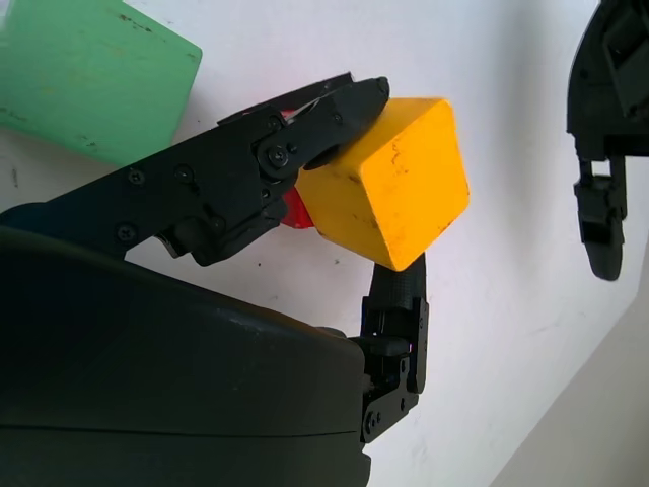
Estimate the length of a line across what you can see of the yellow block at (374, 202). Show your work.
Real size ~ 6.2 cm
Edge pixels: (329, 239), (456, 137)
Apparent size = sqrt((456 - 329)**2 + (239 - 137)**2) = 163 px
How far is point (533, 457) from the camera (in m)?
0.657
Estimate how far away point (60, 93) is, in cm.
10.9
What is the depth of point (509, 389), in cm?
50.5
